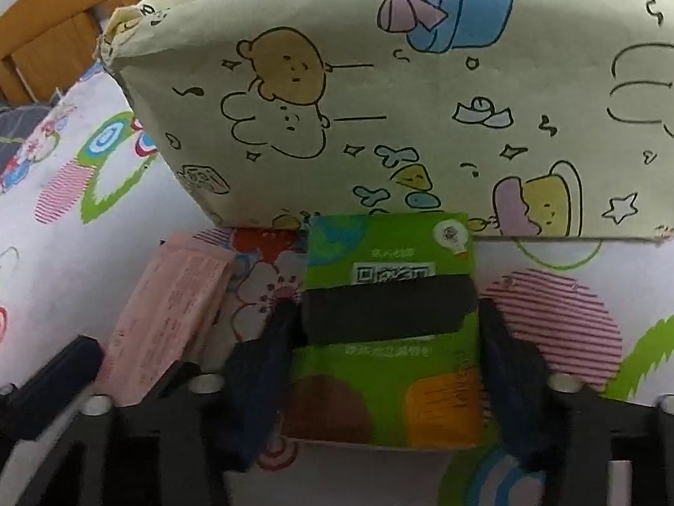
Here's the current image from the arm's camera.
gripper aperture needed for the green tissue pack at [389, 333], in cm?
I'd put it at 4.6 centimeters.
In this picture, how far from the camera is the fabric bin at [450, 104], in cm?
9.4 centimeters, roughly.
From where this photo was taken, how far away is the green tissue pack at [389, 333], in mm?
That's 98 millimeters.
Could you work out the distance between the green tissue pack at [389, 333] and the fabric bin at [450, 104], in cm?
Estimated: 6.0 centimeters.
